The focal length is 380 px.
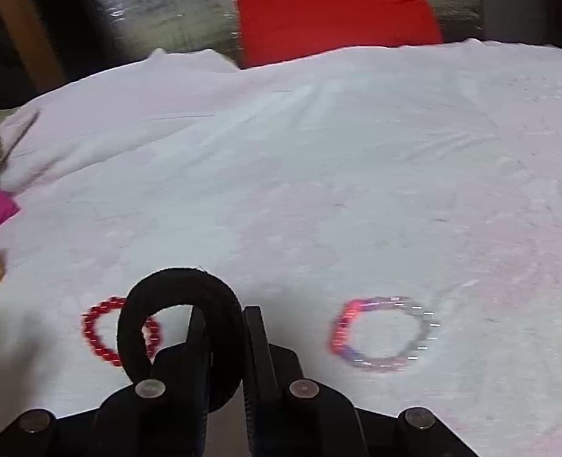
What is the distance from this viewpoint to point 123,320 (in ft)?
0.35

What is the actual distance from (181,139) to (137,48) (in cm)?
64.4

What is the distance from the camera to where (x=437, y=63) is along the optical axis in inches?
18.16

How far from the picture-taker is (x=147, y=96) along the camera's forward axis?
20.21 inches

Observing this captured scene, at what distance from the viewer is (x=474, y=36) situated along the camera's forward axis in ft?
2.58

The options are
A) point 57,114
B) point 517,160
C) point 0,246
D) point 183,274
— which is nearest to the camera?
point 183,274

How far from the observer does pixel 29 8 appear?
0.63 metres

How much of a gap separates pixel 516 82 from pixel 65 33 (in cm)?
97.8

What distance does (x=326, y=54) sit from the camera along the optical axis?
1.769ft

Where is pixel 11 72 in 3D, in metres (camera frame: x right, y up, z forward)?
(-0.669, 0.402, 0.714)

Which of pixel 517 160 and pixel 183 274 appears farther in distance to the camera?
pixel 517 160

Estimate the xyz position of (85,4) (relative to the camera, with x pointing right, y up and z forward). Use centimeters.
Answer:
(-51.0, 61.8, 79.2)

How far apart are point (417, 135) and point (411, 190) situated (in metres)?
0.09

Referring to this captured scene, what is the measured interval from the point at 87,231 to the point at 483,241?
345mm

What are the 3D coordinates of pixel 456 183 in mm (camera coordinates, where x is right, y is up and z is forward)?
(136, 33, 266)

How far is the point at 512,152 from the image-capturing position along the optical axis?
279mm

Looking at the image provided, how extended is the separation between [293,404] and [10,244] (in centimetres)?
43.2

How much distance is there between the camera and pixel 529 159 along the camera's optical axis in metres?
0.27

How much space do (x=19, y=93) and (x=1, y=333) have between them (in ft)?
2.63

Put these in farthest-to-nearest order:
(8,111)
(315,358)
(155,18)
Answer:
(155,18) > (8,111) > (315,358)

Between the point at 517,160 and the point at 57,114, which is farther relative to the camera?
the point at 57,114

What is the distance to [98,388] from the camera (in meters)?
0.20

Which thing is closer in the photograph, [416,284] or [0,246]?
[416,284]
